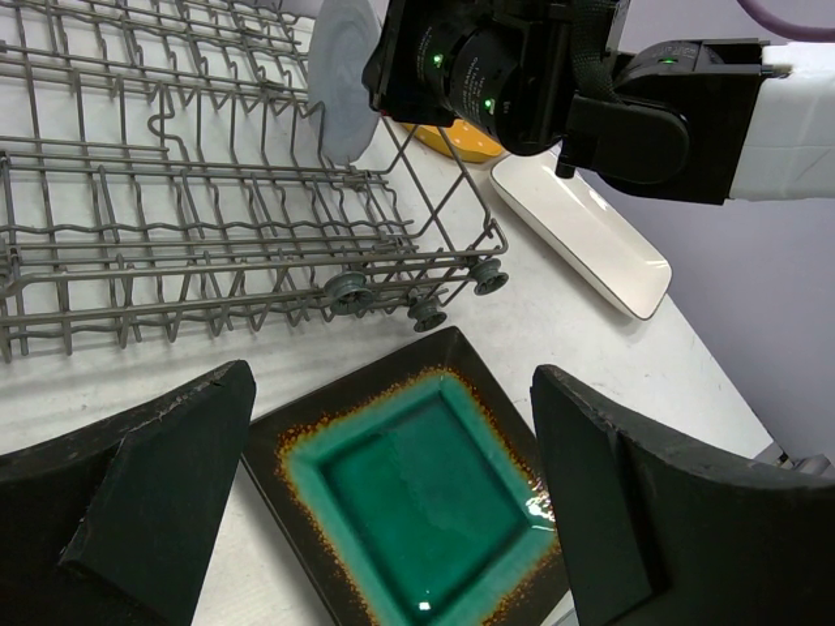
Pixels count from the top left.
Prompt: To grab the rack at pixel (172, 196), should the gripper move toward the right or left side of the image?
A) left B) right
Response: A) left

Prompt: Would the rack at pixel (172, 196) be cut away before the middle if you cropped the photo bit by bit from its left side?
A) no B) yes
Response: B) yes

